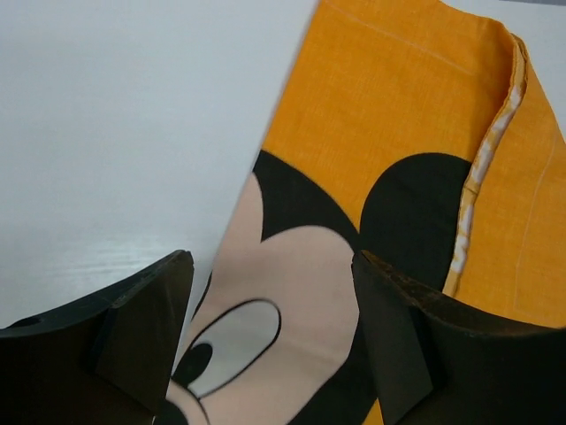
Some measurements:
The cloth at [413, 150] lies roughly 15.5 cm from the fingertips.
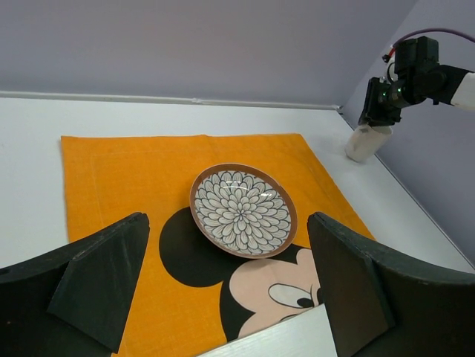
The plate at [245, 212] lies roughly 40.1 cm from the fingertips.
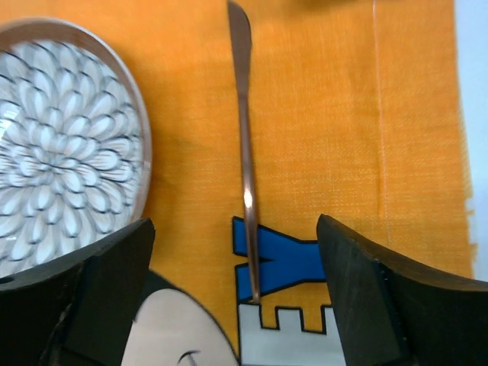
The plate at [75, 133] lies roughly 16.3 cm from the fingertips.
